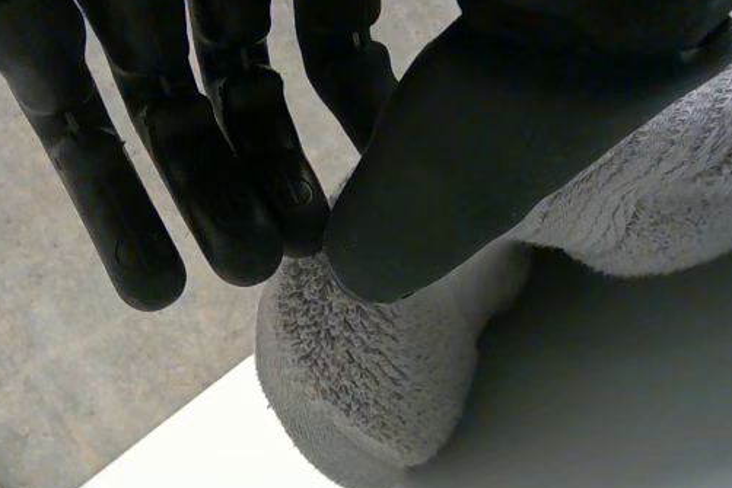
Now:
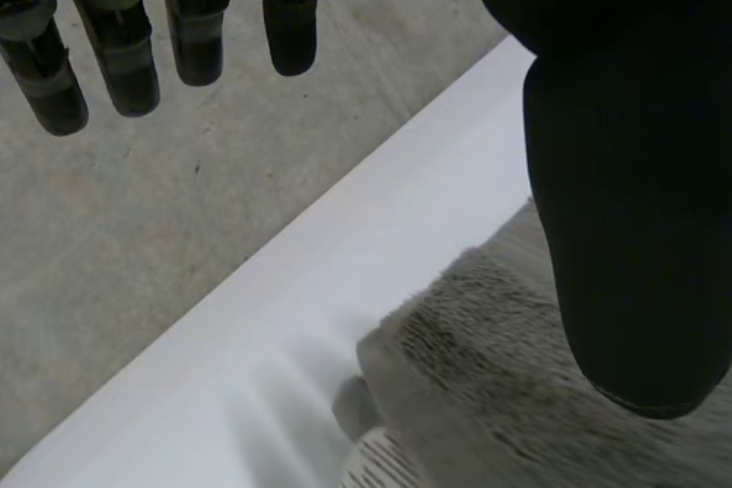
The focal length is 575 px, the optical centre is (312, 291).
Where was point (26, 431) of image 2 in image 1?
[77, 470]
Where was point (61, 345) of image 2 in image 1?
[116, 394]
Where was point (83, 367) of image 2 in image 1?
[132, 416]
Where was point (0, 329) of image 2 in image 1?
[66, 376]
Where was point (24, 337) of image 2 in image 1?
[85, 384]
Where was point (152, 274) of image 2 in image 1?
[199, 337]
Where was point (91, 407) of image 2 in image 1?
[137, 451]
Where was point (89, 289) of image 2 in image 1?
[145, 346]
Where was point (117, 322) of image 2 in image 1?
[165, 377]
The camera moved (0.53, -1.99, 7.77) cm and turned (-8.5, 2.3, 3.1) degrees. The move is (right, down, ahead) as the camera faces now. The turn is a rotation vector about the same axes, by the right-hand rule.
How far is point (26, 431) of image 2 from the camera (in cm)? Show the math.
In image 1: (77, 470)
Lens distortion: small
With the camera's turn undone = (77, 470) rotated by (8.5, -2.3, -3.1) degrees = (66, 395)
Parallax in x = 66 - 26 = 40 px
Pixels from centre = 66 - 312 = -246 px
Depth = (focal length × move right - pixels from centre × move ahead) / parallax = (575 × 0.53 - (-246) × 7.77) / 40 = (304.75 - (-1911.42)) / 40 = 2216.17 / 40 = 55.4 cm
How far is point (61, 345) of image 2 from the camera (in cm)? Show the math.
In image 1: (116, 394)
Lens distortion: small
With the camera's turn undone = (116, 394) rotated by (8.5, -2.3, -3.1) degrees = (97, 319)
Parallax in x = 97 - 61 = 36 px
Pixels from centre = 97 - 312 = -215 px
Depth = (focal length × move right - pixels from centre × move ahead) / parallax = (575 × 0.53 - (-215) × 7.77) / 36 = (304.75 - (-1670.55)) / 36 = 1975.3 / 36 = 54.9 cm
